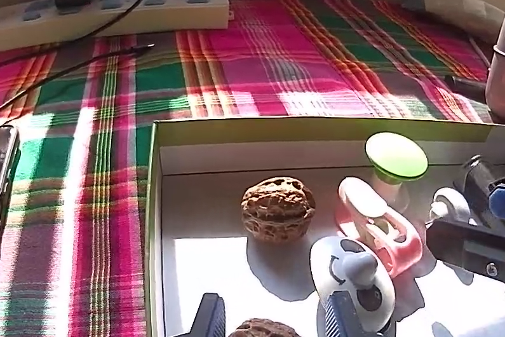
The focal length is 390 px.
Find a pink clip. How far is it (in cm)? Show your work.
Location: (364, 217)
Opposite edges: (338, 192), (415, 263)
Apparent size = √((415 − 338)² + (263 − 192)²) = 105 px
Actual size ≈ 4.9 cm
Distance from the camera = focal length × actual size / apparent size = 390 × 4.9 / 105 = 18.2 cm
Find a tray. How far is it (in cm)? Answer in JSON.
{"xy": [199, 249], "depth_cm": 17.4}
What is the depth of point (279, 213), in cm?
16.6
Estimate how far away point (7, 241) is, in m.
0.162
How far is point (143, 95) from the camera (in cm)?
25.5
